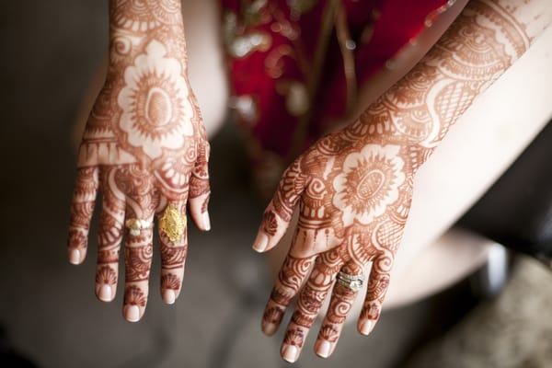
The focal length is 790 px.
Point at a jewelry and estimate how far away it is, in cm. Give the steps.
Pixel: (173, 223)
Opposite edges: (169, 203), (175, 241)
Apparent size = √((175 - 169)² + (241 - 203)²) = 38 px
True size ≈ 2.9 cm
Depth = focal length · true size / apparent size = 790 · 2.9 / 38 = 60.3 cm
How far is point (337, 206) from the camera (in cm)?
58.2
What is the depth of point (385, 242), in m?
0.585
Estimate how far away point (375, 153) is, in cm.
58.8
